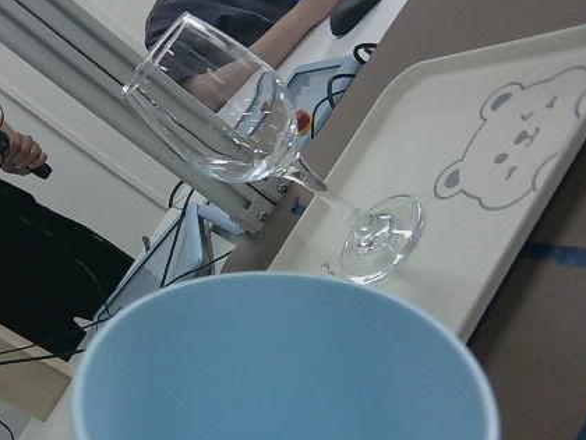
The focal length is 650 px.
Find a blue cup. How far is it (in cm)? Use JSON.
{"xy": [250, 407], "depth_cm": 17.8}
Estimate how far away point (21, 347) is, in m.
1.139
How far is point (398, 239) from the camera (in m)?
0.415
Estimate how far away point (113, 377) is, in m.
0.153
